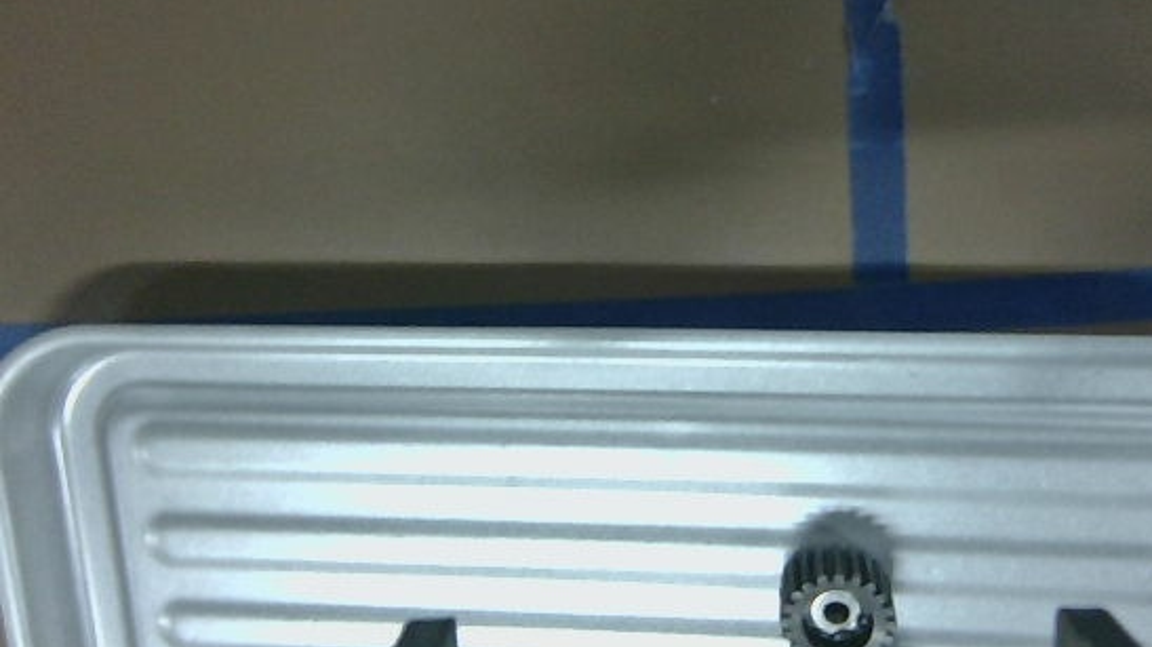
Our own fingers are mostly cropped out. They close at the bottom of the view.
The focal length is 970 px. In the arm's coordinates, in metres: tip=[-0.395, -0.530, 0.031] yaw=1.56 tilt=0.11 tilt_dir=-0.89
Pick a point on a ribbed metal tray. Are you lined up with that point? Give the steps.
Ribbed metal tray: pixel (232, 504)
Going straight down, the gripper lands at: (754, 558)
Error right in the image ≈ -0.106 m
Error up in the image ≈ 0.009 m
Image right, in the arm's axes = (cos(yaw), sin(yaw)) = (cos(1.56), sin(1.56)) = (0.011, 1.000)
Image up, in the arm's axes = (-sin(yaw), cos(yaw)) = (-1.000, 0.011)
Move = error right · image right + error up · image up = -0.106 · (0.011, 1.000) + 0.009 · (-1.000, 0.011) = (-0.010, -0.106) m
New position = tip + move = (-0.395, -0.530) + (-0.010, -0.106) = (-0.405, -0.636) m
Length of the move = √((-0.010)² + (-0.106)²) = 0.106 m
Lined up (within 0.02 m)? 0.106 ≥ 0.02, so no
